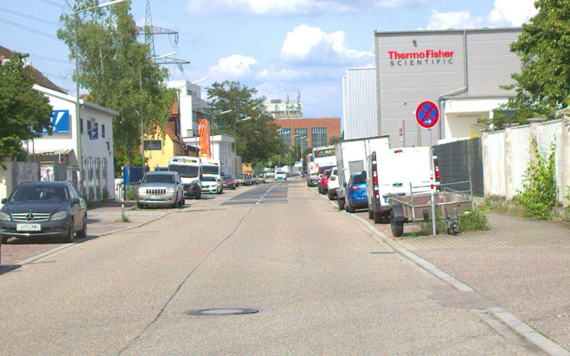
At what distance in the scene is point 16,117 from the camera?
172 feet

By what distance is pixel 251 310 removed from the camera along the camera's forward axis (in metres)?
17.8

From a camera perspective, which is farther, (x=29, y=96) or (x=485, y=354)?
(x=29, y=96)

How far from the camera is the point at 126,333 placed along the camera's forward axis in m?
15.9

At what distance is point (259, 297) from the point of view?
63.2 feet

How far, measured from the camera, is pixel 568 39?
55597 millimetres

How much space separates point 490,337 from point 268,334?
2.09 meters

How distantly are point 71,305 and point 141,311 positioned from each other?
53.3 inches

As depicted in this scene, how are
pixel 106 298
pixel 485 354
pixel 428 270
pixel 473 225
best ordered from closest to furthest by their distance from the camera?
pixel 485 354
pixel 106 298
pixel 428 270
pixel 473 225

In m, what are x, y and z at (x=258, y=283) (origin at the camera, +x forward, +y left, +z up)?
(21.67, 0.36, -1.39)

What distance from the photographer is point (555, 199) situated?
1464 inches

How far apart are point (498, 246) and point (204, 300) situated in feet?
36.2

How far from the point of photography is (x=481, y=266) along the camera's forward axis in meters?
24.2

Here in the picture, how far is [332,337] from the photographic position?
14.9 meters

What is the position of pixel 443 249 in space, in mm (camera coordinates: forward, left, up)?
(29055, -2833, -1275)

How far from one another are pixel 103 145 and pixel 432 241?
43.6 metres

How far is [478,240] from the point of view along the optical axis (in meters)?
31.2

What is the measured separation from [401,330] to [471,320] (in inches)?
43.8

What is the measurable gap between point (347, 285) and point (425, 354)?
24.6 feet

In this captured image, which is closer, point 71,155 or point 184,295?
point 184,295

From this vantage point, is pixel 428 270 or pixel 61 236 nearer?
pixel 428 270

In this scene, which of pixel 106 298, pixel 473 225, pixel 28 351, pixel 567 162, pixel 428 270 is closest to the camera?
pixel 28 351

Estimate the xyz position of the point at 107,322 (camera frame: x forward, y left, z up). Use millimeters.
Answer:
(16957, 1856, -1496)
